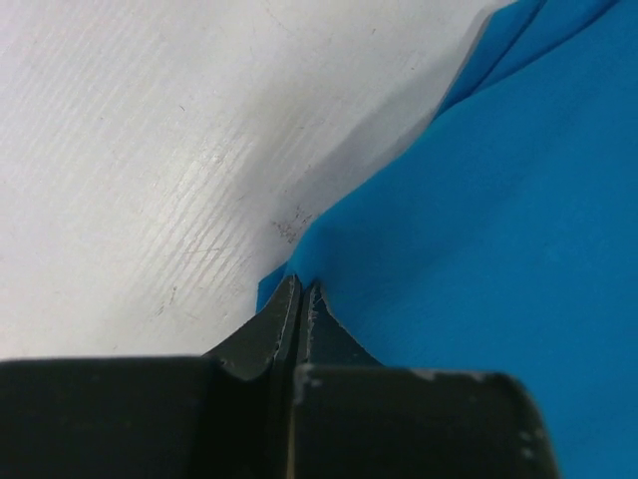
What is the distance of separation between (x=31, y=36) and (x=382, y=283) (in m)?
0.166

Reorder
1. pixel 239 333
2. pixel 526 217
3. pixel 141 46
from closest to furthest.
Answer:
pixel 239 333
pixel 141 46
pixel 526 217

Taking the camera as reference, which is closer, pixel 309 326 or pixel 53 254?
pixel 309 326

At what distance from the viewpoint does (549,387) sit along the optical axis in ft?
0.625

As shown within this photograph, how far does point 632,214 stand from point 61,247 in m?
0.245

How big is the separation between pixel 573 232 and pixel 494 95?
0.234 feet

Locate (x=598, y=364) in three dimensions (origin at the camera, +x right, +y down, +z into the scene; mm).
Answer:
(136, 58, 187)

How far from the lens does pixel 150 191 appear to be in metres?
0.160

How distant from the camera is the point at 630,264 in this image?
0.174m

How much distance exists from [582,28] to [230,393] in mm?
186

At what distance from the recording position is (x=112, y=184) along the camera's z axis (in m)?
0.158

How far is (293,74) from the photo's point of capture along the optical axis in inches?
5.99

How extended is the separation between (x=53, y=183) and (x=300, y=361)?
139 mm

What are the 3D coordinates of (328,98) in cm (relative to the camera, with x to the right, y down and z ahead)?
(0.5, -5.8, 15.5)

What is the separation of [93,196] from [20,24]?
0.214 feet

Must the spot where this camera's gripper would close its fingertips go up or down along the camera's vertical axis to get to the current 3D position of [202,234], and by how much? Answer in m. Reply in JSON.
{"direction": "up", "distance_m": 0.021}

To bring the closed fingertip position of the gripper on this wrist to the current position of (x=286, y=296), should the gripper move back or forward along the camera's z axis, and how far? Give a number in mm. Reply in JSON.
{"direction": "back", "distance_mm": 29}

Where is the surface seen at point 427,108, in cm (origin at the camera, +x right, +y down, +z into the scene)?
(4.5, -5.5, 15.9)

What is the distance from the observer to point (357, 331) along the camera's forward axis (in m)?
0.175

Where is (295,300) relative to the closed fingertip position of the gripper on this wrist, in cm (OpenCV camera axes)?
(-0.1, 0.0, -3.2)

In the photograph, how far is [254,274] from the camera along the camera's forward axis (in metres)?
0.172

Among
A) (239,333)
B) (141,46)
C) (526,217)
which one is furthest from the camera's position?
(526,217)

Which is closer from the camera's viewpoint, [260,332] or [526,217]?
[260,332]

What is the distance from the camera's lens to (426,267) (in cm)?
17.1

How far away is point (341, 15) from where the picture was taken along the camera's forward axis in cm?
14.8

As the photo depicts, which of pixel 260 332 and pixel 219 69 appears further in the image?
pixel 219 69

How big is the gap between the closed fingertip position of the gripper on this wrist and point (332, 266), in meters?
0.022
